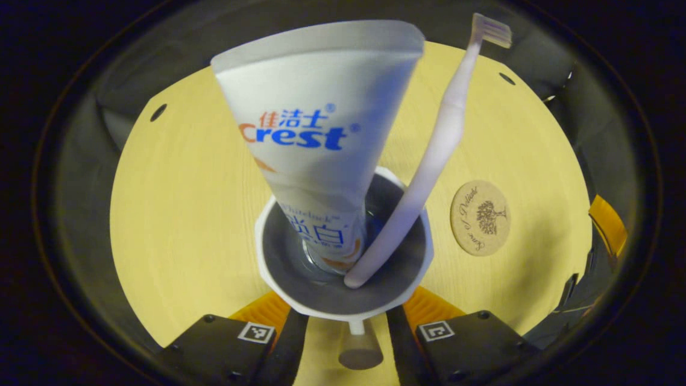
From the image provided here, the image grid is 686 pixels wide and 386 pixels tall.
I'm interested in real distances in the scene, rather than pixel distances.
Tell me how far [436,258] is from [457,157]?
0.467 feet

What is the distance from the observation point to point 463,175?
0.20m

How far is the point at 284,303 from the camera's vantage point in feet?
0.32

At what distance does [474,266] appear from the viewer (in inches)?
6.67

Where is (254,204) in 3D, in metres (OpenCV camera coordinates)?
(-0.098, 0.013, 0.194)

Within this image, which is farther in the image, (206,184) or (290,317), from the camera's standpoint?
(206,184)

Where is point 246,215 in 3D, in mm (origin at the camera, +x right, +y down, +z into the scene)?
(-106, 28, 191)

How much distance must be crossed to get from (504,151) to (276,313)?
0.35 meters

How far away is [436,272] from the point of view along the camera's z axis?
0.17 meters

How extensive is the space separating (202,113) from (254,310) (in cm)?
35.0

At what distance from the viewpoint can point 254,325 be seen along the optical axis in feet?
0.21

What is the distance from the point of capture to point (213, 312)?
0.500 ft

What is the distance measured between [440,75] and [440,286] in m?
0.39

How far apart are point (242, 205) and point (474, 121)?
0.35m

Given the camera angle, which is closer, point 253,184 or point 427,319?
point 427,319

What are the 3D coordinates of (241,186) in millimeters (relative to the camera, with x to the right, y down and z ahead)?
(-118, -10, 201)

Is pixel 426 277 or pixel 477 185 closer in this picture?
pixel 426 277

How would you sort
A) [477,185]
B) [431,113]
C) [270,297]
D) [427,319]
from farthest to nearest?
[431,113] → [477,185] → [270,297] → [427,319]

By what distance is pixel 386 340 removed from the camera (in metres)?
0.15

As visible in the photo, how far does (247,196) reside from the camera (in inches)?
7.76

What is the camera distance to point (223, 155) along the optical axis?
21.4 centimetres

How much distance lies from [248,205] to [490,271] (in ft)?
1.00

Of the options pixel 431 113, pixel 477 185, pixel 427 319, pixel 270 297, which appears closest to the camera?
pixel 427 319
